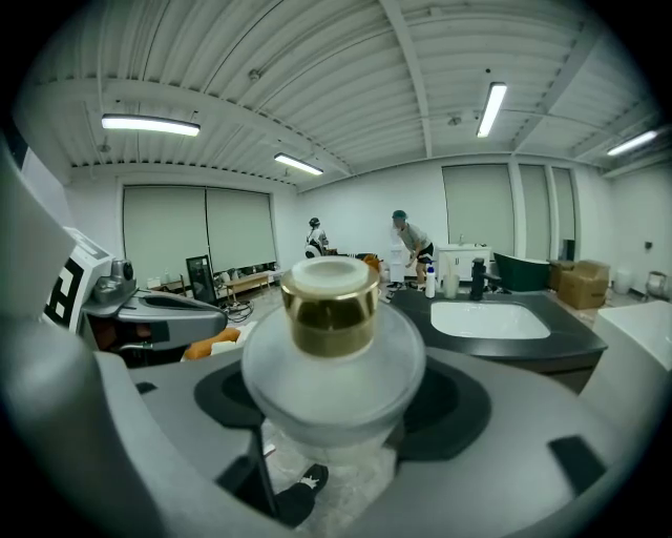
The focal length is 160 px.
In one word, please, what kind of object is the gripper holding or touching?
Container
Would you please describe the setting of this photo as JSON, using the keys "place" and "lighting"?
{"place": "large indoor room with white walls and a ribbed ceiling", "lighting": "bright ceiling lights"}
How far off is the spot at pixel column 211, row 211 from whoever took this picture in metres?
The camera is 2.61 m from the spot at pixel column 211, row 211.
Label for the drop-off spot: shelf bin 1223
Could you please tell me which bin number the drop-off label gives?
Bin 1223
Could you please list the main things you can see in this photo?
There is a frosted container with a gold cap in a gripper, a dark counter with a white sink, bottles, cardboard boxes, a dark green tub, a white cabinet, window blinds, ceiling lights and people in the background.
